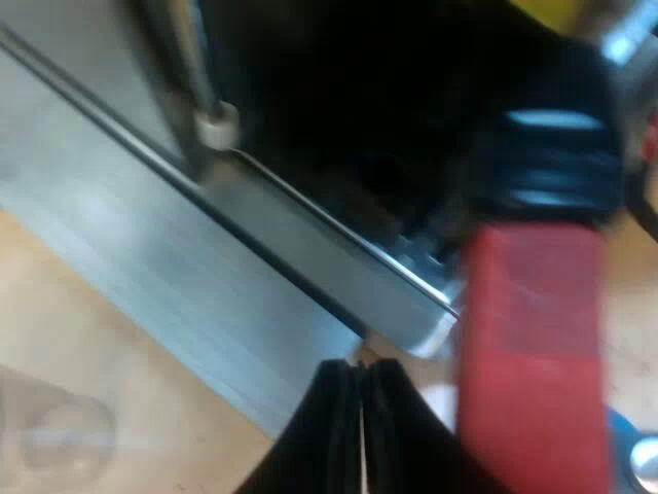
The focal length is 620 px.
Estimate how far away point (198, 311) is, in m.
0.244
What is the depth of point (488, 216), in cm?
9.7
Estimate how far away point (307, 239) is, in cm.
24.9
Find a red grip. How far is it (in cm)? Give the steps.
Pixel: (529, 341)
Edges: (458, 359), (601, 359)
Apparent size = 601 - 458 = 143 px
Actual size: about 2.0 cm
Depth = focal length * actual size / apparent size = 620 * 2.0 / 143 = 8.7 cm
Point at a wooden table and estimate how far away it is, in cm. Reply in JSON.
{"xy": [92, 341], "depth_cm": 29.2}
